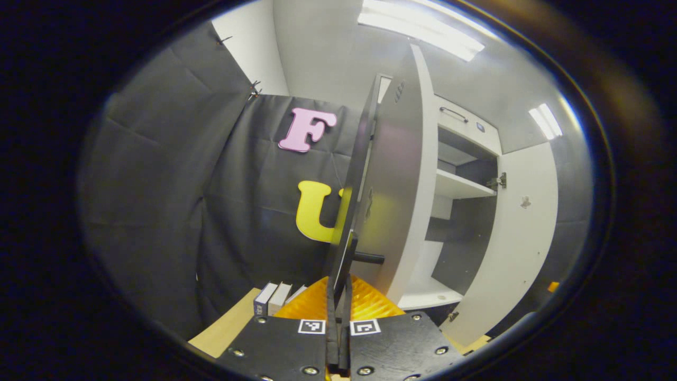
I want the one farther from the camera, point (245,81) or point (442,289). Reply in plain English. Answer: Point (245,81).
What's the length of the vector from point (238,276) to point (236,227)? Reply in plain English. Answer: Straight line: 149 mm.
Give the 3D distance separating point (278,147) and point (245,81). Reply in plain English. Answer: Estimated: 282 mm.
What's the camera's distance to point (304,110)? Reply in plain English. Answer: Point (304,110) sits about 419 mm away.
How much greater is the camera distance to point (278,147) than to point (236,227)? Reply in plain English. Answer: Just about 54 mm.
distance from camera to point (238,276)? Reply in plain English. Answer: The depth is 320 mm.
